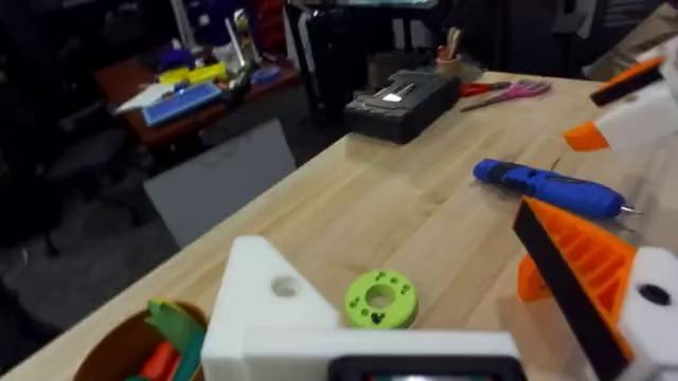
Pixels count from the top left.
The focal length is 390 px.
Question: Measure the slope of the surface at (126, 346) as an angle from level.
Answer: 81 deg

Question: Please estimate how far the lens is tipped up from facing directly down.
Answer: 55 deg

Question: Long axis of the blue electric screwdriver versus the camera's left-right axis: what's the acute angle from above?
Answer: 49 deg

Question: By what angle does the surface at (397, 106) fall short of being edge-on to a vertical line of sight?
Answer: 89 deg

